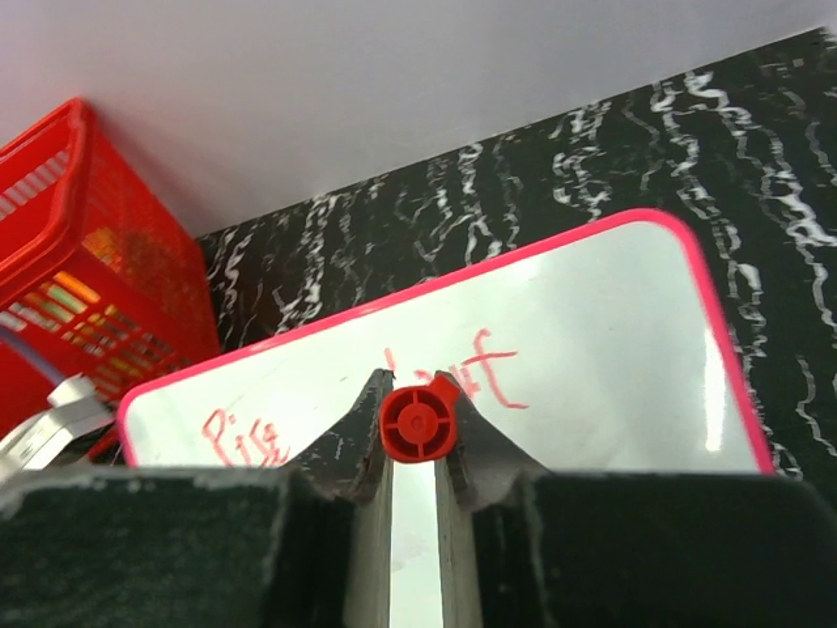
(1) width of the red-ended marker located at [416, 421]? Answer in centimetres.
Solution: 1.5 centimetres
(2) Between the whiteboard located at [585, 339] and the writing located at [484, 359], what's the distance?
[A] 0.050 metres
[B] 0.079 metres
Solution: A
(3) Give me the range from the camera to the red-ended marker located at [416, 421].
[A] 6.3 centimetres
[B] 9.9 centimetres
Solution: B
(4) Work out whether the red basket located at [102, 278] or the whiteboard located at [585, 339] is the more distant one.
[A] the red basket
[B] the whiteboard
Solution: A
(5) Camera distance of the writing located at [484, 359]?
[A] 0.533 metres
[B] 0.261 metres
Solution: B
